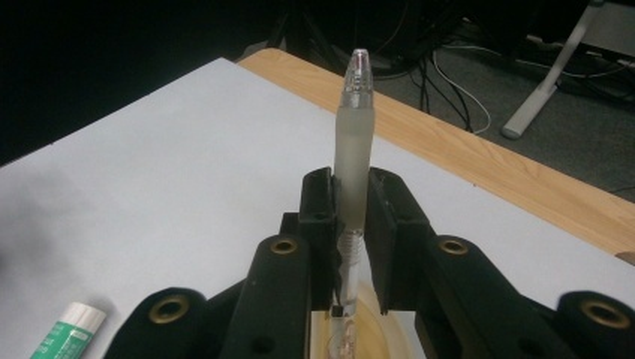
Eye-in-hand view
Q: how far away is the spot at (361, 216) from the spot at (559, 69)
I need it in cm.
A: Roughly 163.9 cm in a straight line.
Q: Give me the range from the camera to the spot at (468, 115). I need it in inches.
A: About 54.3 in.
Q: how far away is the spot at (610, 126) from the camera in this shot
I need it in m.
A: I'd estimate 1.303 m.
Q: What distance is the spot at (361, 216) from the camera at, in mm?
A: 95 mm or so.
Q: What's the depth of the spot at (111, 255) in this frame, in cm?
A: I'd say 28.0 cm.
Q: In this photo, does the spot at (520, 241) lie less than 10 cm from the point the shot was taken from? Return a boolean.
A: false
